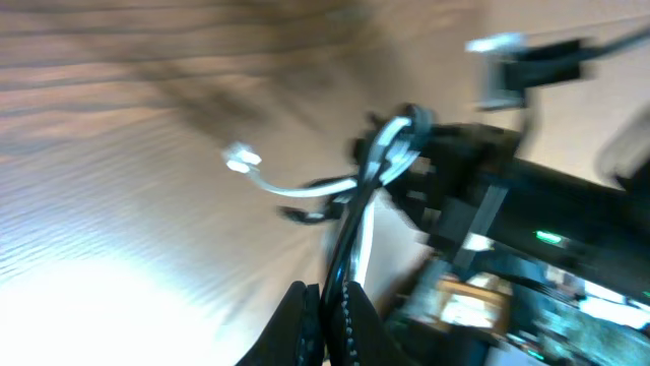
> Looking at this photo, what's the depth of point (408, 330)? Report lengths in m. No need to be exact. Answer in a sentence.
The camera is separated from point (408, 330) by 0.49 m.
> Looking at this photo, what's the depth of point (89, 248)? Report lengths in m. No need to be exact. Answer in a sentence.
In this image, the depth of point (89, 248) is roughly 0.22 m.
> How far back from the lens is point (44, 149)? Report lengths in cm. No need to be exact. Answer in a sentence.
The camera sees point (44, 149) at a depth of 20 cm.
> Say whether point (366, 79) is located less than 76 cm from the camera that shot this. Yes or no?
Yes.
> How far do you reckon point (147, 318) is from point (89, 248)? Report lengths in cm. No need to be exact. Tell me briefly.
Straight-line distance, point (147, 318) to point (89, 248): 7 cm.
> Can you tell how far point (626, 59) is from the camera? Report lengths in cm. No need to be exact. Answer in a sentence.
From the lens, point (626, 59) is about 62 cm away.
